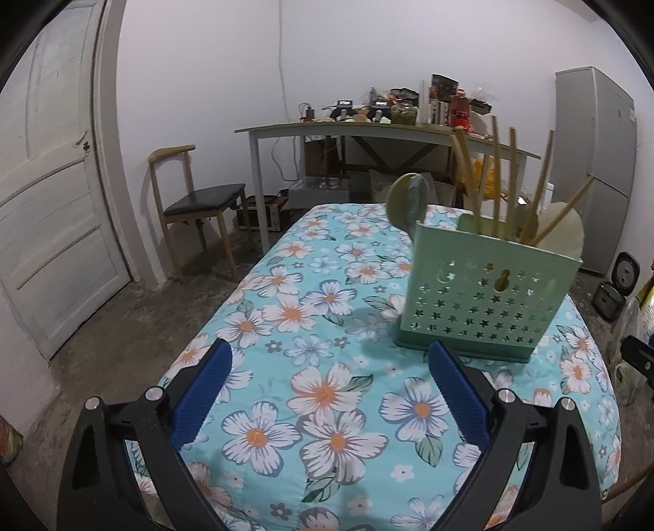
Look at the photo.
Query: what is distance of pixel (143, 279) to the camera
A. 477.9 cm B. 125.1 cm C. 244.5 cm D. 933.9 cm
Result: B. 125.1 cm
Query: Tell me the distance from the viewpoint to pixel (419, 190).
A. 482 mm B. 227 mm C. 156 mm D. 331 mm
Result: B. 227 mm
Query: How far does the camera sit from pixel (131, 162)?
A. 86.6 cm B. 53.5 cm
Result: A. 86.6 cm
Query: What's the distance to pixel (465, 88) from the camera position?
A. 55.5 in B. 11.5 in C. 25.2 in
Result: A. 55.5 in
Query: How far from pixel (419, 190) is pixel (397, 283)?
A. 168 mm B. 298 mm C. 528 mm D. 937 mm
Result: A. 168 mm
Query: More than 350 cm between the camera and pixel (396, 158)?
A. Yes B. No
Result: B. No
